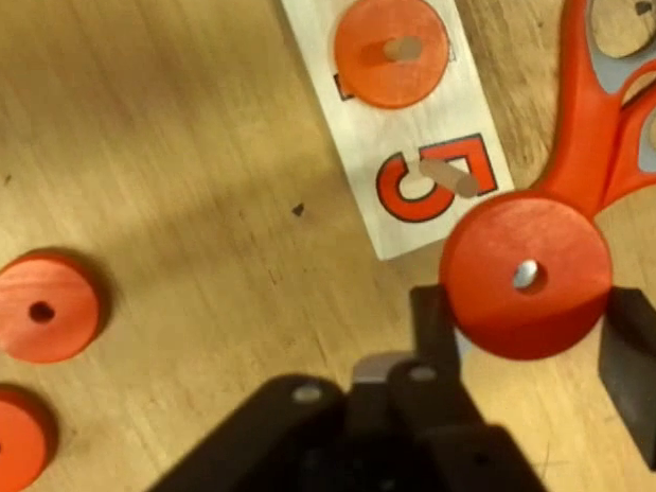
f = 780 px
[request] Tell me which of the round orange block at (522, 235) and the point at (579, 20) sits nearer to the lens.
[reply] the round orange block at (522, 235)
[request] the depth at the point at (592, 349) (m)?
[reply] 0.294 metres
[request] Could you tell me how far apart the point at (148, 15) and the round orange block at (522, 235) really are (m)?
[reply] 0.150 metres
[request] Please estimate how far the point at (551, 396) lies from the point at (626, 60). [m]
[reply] 0.129 metres
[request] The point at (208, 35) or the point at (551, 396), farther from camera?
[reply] the point at (551, 396)
